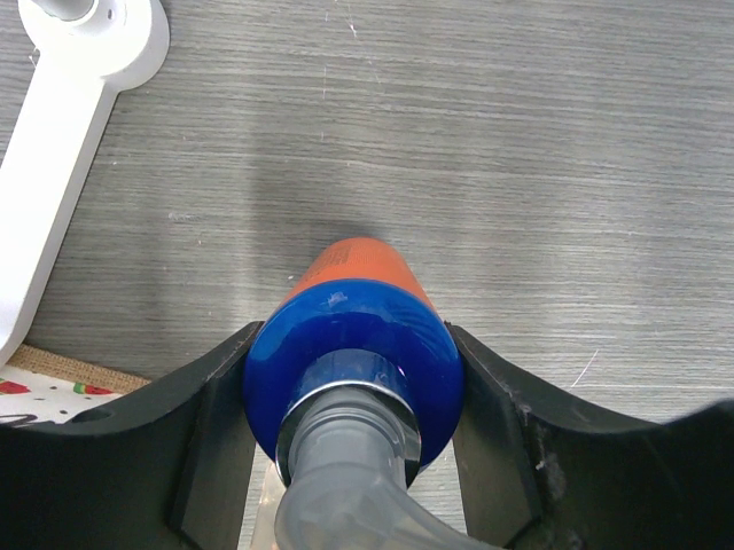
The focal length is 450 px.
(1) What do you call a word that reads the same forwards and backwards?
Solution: A palindrome
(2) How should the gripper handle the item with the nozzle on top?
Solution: Hold it upright and steady by its sides, without pressing down on the nozzle.
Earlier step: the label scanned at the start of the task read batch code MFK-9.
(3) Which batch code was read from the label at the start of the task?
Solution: MFK-9
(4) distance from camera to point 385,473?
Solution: Point 385,473 sits about 0.076m away.
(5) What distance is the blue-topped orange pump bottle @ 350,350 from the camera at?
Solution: The depth is 0.108m.
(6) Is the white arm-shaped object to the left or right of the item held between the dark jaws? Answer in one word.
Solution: Left
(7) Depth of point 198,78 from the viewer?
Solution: 0.237m from the camera.
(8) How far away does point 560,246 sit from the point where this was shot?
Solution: The camera is 0.269m from point 560,246.
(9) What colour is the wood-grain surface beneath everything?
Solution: Grey
